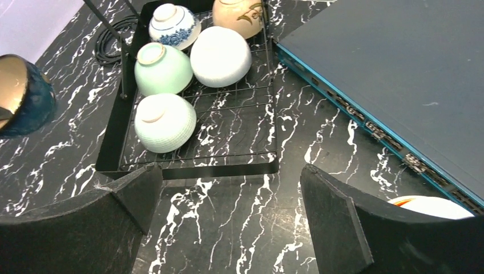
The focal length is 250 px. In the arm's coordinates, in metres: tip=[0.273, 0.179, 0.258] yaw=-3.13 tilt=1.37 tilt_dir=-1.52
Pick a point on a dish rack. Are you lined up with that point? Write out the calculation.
Dish rack: pixel (229, 148)
Spot straight below the gripper: (274, 228)
Error right in the picture ≈ -0.068 m
Error up in the picture ≈ 0.136 m
Picture right, in the arm's axes = (cos(yaw), sin(yaw)) = (cos(-3.13), sin(-3.13)) = (-1.000, -0.012)
Picture up, in the arm's axes = (-sin(yaw), cos(yaw)) = (0.012, -1.000)
Move = error right · picture right + error up · picture up = -0.068 · (-1.000, -0.012) + 0.136 · (0.012, -1.000) = (0.070, -0.135) m
Goal = tip + move = (0.273, 0.179) + (0.070, -0.135) = (0.343, 0.044) m
Length of the move = √(0.070² + (-0.135)²) = 0.152 m
Lined up (within 0.02 m)? 0.152 ≥ 0.02, so no
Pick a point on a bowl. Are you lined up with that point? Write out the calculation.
Bowl: pixel (221, 56)
Spot straight below the gripper: (274, 228)
Error right in the picture ≈ -0.062 m
Error up in the picture ≈ 0.276 m
Picture right, in the arm's axes = (cos(yaw), sin(yaw)) = (cos(-3.13), sin(-3.13)) = (-1.000, -0.012)
Picture up, in the arm's axes = (-sin(yaw), cos(yaw)) = (0.012, -1.000)
Move = error right · picture right + error up · picture up = -0.062 · (-1.000, -0.012) + 0.276 · (0.012, -1.000) = (0.065, -0.275) m
Goal = tip + move = (0.273, 0.179) + (0.065, -0.275) = (0.338, -0.096) m
Length of the move = √(0.065² + (-0.275)²) = 0.283 m
Lined up (within 0.02 m)? 0.283 ≥ 0.02, so no
